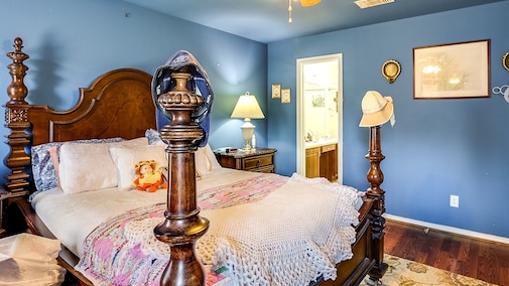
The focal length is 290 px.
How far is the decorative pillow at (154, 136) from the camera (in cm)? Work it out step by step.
Edge pixels: (148, 144), (166, 144)
True size ≈ 17.6 cm
Size in pixels = 166 − 148 = 18 px
Depth = focal length × true size ÷ size in pixels = 290 × 17.6 ÷ 18 = 283.6 cm
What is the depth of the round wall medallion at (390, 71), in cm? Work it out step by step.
Edge pixels: (390, 59), (390, 83)
True size ≈ 30.0 cm
Size in pixels = 83 − 59 = 24 px
Depth = focal length × true size ÷ size in pixels = 290 × 30.0 ÷ 24 = 362.5 cm
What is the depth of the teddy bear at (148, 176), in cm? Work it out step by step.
Edge pixels: (133, 180), (167, 180)
True size ≈ 24.9 cm
Size in pixels = 167 − 133 = 34 px
Depth = focal length × true size ÷ size in pixels = 290 × 24.9 ÷ 34 = 212.4 cm
